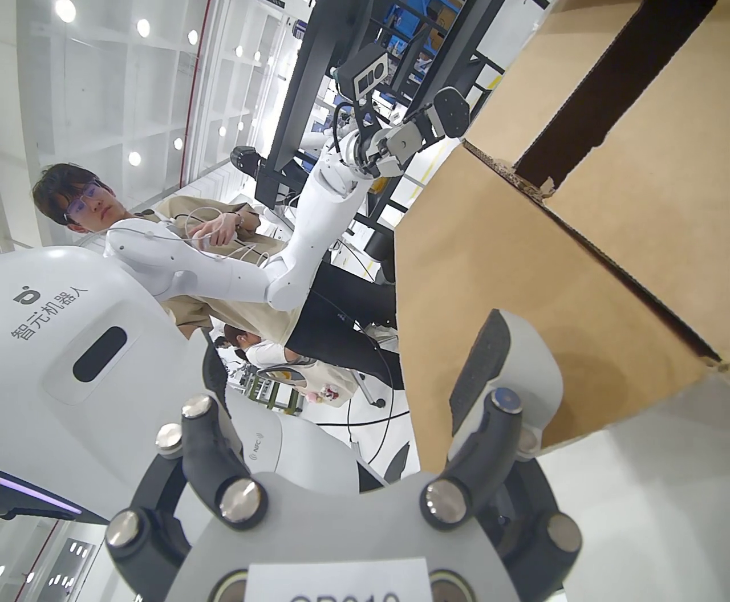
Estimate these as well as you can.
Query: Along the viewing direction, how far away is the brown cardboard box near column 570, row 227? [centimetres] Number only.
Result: 12.7
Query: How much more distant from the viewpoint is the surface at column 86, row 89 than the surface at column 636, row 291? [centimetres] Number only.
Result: 266.3
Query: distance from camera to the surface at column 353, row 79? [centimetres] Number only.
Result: 33.6
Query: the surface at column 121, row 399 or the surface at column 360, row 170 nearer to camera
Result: surface at column 121, row 399
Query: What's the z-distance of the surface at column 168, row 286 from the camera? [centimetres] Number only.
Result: 50.6
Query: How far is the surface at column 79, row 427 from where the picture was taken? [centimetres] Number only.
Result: 22.8
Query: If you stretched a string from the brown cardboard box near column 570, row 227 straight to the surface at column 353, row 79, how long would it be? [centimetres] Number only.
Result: 34.2
